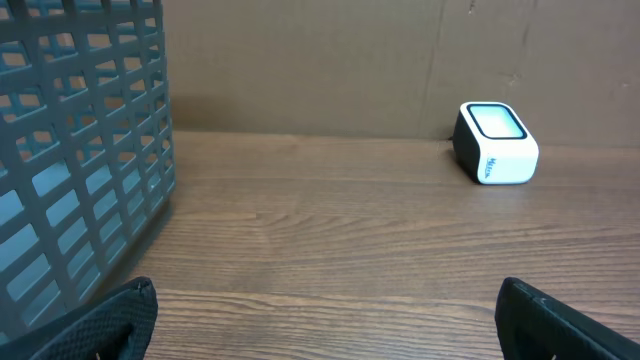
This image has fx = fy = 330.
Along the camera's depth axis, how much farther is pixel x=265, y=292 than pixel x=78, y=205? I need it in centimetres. 8.1
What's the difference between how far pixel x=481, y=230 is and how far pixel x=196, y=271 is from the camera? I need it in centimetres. 6.5
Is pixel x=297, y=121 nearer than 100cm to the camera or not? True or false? True
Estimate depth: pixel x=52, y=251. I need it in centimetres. 20.0
